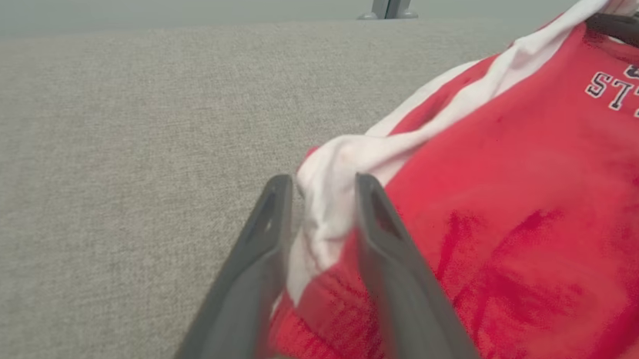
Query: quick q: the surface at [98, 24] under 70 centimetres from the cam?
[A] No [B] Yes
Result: [B] Yes
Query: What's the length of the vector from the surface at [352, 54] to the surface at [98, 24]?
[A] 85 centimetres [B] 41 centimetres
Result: [B] 41 centimetres
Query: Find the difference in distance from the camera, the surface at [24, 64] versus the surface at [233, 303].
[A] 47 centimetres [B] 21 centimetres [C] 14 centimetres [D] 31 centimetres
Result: [C] 14 centimetres
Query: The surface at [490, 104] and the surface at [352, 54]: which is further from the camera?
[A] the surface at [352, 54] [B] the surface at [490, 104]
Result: [A] the surface at [352, 54]
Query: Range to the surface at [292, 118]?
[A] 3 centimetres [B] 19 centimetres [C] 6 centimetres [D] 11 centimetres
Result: [B] 19 centimetres
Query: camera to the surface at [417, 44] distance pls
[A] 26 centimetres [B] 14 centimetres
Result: [A] 26 centimetres
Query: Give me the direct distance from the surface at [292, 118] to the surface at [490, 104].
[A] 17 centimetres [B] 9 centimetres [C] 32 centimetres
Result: [B] 9 centimetres
